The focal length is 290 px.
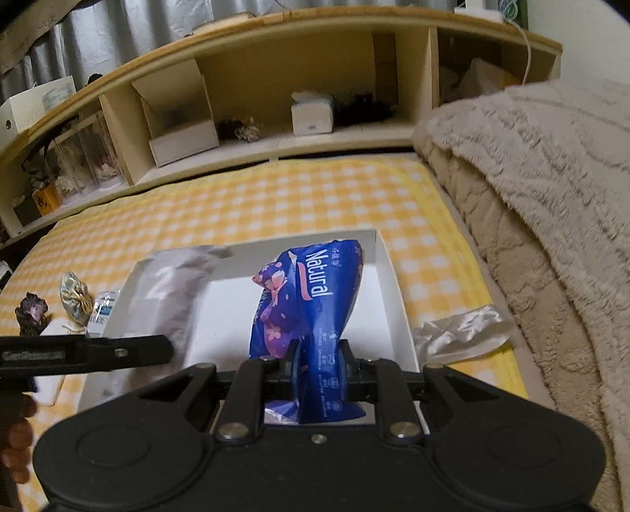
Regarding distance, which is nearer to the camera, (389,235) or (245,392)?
(245,392)

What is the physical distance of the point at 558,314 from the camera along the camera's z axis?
0.21m

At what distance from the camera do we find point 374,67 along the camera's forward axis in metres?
0.64

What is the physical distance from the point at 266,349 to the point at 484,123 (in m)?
0.36

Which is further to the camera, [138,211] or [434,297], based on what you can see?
[138,211]

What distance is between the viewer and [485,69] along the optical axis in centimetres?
51.2

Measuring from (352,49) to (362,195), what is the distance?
0.49 metres

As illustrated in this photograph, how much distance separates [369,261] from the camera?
344 millimetres

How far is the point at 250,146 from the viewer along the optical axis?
1.993ft

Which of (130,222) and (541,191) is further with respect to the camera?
(130,222)

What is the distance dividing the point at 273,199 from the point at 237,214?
63mm

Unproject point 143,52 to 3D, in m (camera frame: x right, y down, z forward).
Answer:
(-0.547, -0.681, 0.577)

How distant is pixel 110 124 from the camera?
46.1cm

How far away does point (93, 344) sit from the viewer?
94mm

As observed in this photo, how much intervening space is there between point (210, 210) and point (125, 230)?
0.633 feet

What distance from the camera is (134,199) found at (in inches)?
21.91

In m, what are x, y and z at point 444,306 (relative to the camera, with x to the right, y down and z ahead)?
(0.134, 0.036, 0.299)
